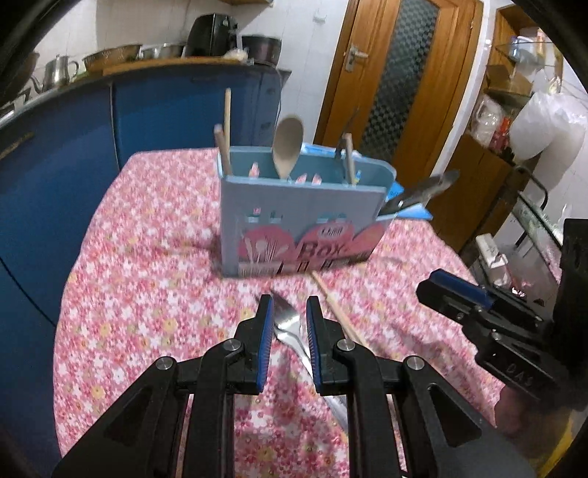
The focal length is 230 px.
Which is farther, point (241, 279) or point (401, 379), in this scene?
point (241, 279)

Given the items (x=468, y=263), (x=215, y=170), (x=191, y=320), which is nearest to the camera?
(x=191, y=320)

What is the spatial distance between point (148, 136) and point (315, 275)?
0.57m

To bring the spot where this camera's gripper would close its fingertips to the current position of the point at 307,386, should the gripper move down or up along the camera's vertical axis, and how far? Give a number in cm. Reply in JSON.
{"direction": "down", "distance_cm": 7.6}

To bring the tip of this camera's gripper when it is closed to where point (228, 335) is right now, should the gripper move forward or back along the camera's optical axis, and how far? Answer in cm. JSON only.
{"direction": "forward", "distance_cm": 4.2}

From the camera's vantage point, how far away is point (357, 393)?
2.20 inches

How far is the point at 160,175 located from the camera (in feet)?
1.07

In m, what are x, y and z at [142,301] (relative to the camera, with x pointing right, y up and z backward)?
(-0.140, -0.052, -0.172)

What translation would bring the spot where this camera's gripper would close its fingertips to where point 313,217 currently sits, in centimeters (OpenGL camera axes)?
(1.7, 5.8, -5.6)

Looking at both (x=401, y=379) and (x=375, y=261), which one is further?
(x=375, y=261)

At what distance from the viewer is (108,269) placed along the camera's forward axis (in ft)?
0.60

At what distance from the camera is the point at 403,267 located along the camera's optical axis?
275 millimetres

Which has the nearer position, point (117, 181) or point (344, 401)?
point (344, 401)

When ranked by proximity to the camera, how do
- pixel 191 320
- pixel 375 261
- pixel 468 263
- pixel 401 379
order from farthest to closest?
pixel 468 263
pixel 375 261
pixel 191 320
pixel 401 379

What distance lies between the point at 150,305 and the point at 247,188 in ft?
0.45

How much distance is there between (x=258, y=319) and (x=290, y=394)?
0.315 feet

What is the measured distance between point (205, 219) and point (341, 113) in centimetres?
125.4

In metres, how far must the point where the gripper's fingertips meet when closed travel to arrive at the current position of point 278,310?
0.07

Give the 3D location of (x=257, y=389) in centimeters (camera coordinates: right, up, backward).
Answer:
(-1.3, -5.0, -6.6)

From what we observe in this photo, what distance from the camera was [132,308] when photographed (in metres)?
0.17

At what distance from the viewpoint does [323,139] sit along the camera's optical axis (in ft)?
4.29

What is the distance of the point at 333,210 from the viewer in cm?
18.7

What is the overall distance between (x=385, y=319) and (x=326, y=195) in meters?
0.14

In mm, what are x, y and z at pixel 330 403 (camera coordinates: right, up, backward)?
(29, -124, -145)

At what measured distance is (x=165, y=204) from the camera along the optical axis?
276mm

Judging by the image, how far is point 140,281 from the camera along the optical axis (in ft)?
0.61

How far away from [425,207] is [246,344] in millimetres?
1636
